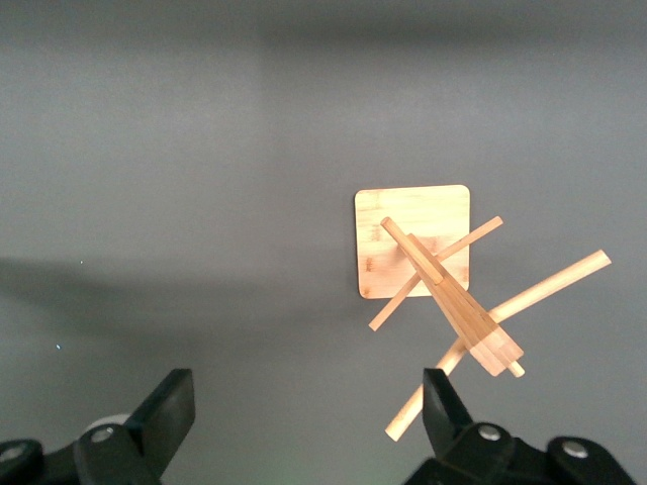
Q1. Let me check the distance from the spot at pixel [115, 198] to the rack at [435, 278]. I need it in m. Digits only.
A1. 0.481

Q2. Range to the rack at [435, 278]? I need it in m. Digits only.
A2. 0.343

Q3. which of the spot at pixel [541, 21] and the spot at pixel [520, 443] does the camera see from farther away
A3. spot at pixel [541, 21]

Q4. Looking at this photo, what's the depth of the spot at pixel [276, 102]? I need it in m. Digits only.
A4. 0.544

